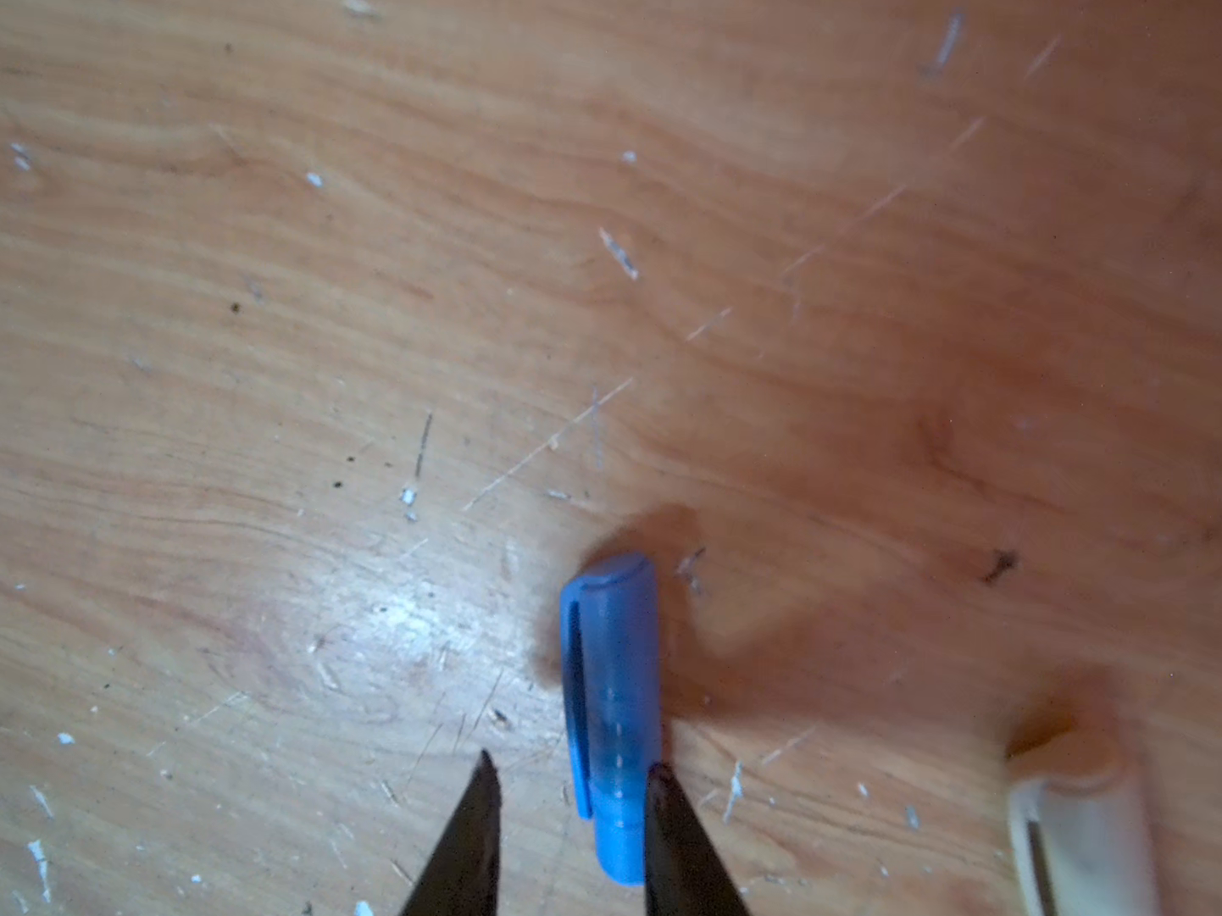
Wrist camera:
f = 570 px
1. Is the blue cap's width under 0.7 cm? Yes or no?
no
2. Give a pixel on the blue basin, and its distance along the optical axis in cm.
not in frame
